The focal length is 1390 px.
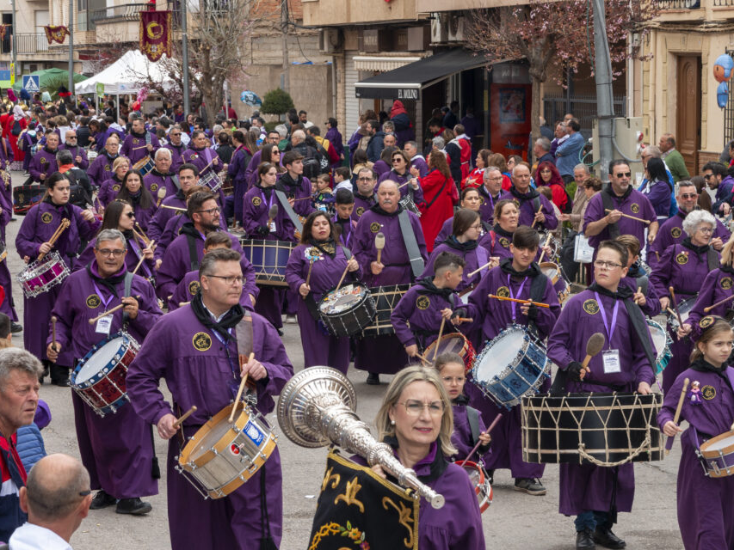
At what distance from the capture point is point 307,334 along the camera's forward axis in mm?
12699

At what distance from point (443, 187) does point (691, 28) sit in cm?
1138

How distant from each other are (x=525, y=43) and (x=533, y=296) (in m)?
18.1

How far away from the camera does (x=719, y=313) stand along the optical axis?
10.5 metres

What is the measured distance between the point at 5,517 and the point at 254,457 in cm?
124

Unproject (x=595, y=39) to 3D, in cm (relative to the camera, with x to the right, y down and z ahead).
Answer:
(292, -303, 1770)

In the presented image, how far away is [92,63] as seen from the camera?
64.7 metres

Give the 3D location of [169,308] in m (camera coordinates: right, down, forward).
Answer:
(-1.75, 0.29, 12.27)

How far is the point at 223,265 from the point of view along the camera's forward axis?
6916 mm

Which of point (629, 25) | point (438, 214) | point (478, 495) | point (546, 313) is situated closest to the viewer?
point (478, 495)

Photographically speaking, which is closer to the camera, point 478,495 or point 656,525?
point 478,495

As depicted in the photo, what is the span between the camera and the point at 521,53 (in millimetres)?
27451

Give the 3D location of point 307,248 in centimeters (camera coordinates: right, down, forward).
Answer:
(-53, -24, 1246)

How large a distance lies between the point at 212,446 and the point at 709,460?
2.69m

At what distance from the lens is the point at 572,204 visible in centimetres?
1905

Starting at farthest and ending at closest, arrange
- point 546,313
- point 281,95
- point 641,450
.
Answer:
1. point 281,95
2. point 546,313
3. point 641,450

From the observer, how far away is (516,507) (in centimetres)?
943

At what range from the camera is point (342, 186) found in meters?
16.9

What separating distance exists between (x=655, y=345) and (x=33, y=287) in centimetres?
595

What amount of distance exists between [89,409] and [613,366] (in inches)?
137

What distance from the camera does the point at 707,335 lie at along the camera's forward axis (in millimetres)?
7738

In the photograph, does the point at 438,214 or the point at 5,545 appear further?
the point at 438,214
